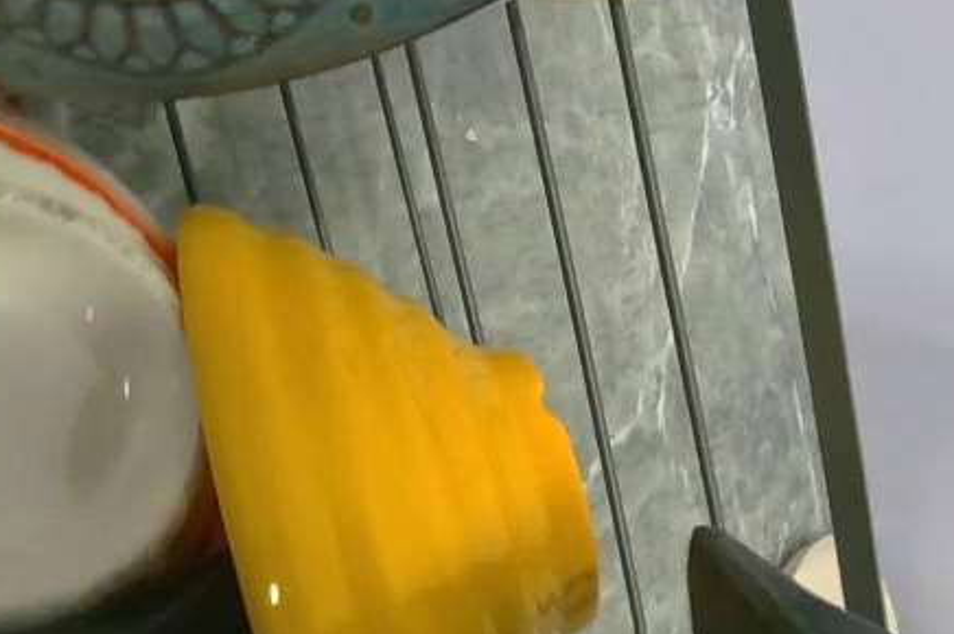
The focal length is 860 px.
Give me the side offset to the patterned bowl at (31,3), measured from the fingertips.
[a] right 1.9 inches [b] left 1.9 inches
[b] left 1.9 inches
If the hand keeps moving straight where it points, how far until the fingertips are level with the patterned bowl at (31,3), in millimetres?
14 millimetres.
